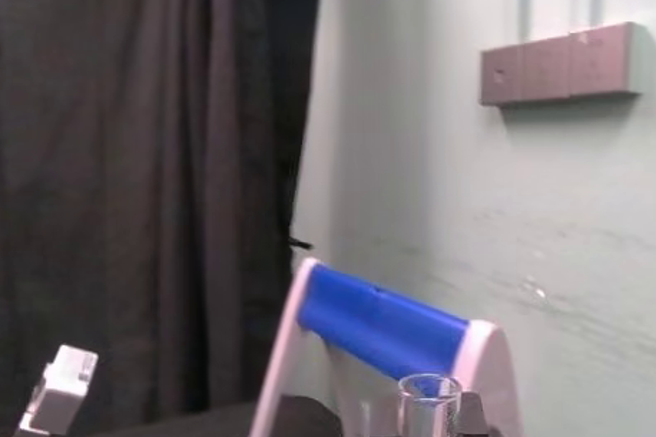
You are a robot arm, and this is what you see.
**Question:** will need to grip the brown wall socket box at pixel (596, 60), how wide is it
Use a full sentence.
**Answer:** Side to side, the width of the brown wall socket box at pixel (596, 60) is about 8.5 centimetres.

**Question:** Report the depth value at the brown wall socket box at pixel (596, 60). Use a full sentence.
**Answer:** In this image, the depth of the brown wall socket box at pixel (596, 60) is roughly 72.5 centimetres.

